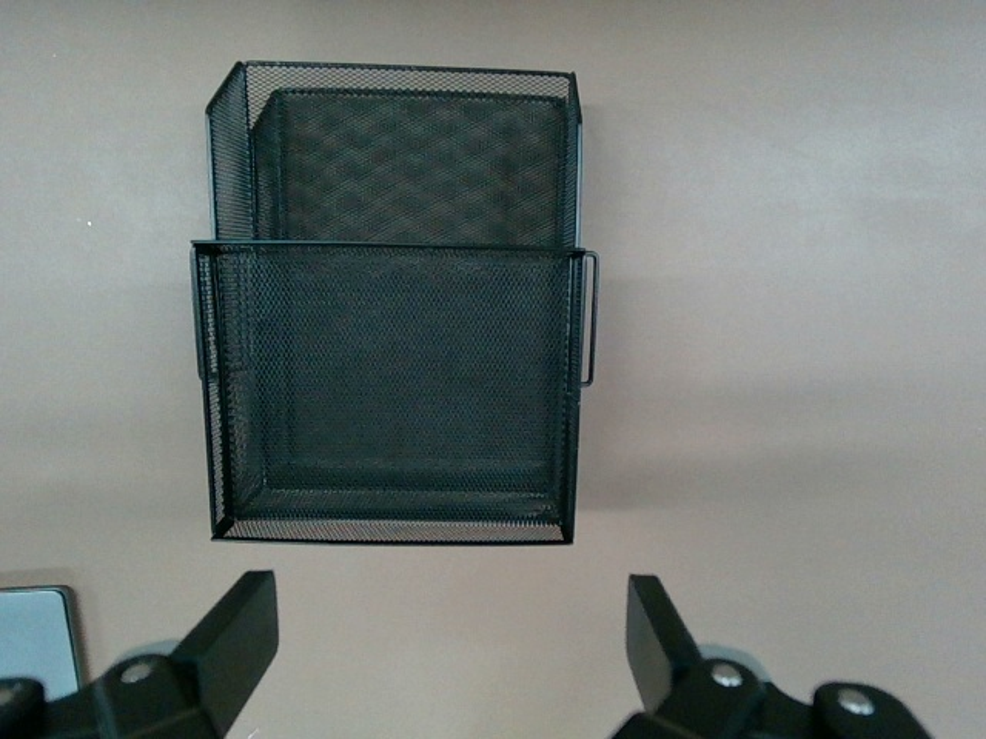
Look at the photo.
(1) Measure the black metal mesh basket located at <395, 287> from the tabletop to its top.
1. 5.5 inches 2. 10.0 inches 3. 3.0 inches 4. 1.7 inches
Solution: 1.
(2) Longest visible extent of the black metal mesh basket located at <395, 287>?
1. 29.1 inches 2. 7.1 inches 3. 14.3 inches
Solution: 3.
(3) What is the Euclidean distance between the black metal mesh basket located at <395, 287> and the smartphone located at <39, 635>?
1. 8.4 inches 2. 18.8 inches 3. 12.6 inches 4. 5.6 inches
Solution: 2.
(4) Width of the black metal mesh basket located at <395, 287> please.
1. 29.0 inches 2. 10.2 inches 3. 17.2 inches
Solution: 2.
